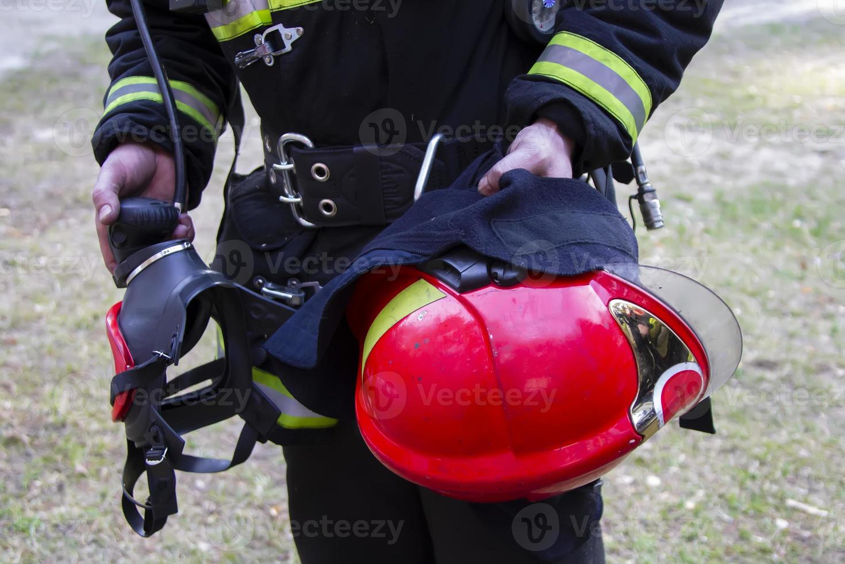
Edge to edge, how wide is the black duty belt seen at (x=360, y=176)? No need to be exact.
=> About 8 centimeters.
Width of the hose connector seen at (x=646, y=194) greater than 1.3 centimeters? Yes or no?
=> Yes.
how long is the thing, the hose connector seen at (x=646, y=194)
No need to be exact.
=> About 9 centimeters.
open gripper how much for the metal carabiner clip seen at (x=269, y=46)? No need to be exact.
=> About 3 centimeters.
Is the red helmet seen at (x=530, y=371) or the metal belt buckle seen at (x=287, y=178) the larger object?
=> The red helmet.
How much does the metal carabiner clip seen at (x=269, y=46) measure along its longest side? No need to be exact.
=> About 7 centimeters.
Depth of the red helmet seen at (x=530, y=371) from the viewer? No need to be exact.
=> About 98 centimeters.
